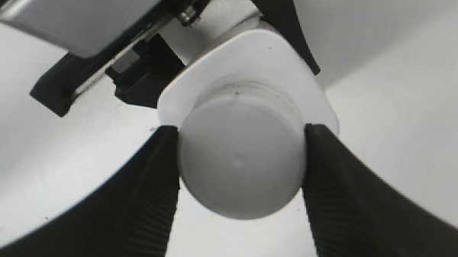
Q1. From fingertips to the round white cap, what's the distance? Roughly is fine.
A1. 15 millimetres

